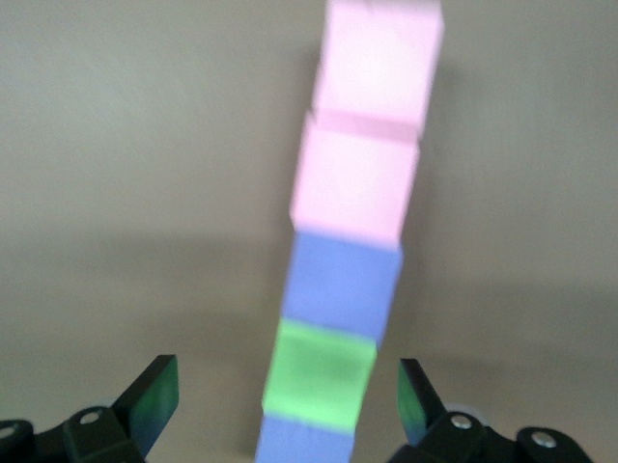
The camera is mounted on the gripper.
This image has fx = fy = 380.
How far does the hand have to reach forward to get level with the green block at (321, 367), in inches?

2.2 in or so.

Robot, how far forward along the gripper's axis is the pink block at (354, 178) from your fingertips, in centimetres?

About 4.7 cm.

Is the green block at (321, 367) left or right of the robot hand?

I'm going with right.

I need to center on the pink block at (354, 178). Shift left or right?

For the pink block at (354, 178), it's right.

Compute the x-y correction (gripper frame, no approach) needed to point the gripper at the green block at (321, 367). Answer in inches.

It's 0.6 in to the right and 0.8 in down in the gripper's frame.

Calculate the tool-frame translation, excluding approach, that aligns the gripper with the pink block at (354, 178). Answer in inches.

To center the pink block at (354, 178) on the tool axis, the gripper moves 1.3 in to the right and 3.5 in up.

